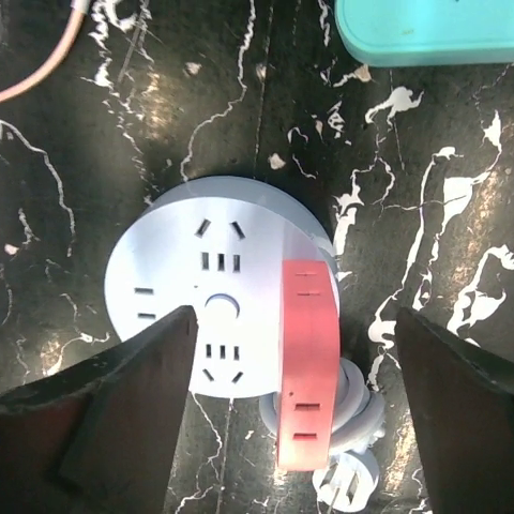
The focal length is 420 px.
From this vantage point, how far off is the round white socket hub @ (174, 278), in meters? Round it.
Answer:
0.17 m
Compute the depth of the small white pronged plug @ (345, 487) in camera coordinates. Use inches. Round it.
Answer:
9 in
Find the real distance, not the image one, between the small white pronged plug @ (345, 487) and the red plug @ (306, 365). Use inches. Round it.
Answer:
6 in
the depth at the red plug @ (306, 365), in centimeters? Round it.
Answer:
12 cm
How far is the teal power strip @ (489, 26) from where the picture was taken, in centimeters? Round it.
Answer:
12 cm
